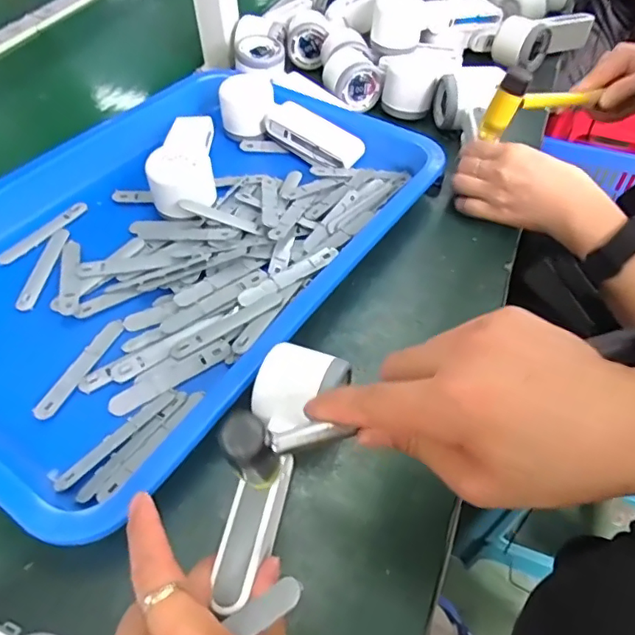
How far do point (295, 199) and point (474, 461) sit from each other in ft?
1.137

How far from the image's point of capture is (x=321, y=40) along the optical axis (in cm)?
68.1

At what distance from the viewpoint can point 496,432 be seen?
21.5 cm

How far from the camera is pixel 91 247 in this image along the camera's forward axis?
48.6 cm

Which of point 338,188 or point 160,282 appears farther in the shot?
point 338,188

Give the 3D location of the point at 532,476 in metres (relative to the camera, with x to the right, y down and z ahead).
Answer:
(0.088, 0.065, 0.216)

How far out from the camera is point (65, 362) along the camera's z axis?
0.406 metres

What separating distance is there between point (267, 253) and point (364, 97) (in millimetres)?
282

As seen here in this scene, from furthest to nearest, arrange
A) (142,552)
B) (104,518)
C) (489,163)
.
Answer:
1. (489,163)
2. (104,518)
3. (142,552)

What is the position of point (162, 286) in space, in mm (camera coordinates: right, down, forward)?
(-130, -26, 442)

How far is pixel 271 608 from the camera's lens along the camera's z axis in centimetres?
24.0

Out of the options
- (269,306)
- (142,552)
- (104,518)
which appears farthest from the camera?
(269,306)

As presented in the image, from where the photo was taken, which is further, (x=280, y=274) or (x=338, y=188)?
(x=338, y=188)

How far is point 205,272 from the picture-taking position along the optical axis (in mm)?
446

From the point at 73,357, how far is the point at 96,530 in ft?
0.506

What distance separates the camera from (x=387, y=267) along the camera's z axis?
0.468 m

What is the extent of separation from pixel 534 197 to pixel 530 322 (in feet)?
0.800

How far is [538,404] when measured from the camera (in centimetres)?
21.4

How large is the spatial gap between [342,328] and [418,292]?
7.5cm

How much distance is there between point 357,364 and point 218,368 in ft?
0.347

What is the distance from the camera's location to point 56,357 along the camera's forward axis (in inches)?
16.14

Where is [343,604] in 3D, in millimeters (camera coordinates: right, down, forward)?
(15, 166, 306)
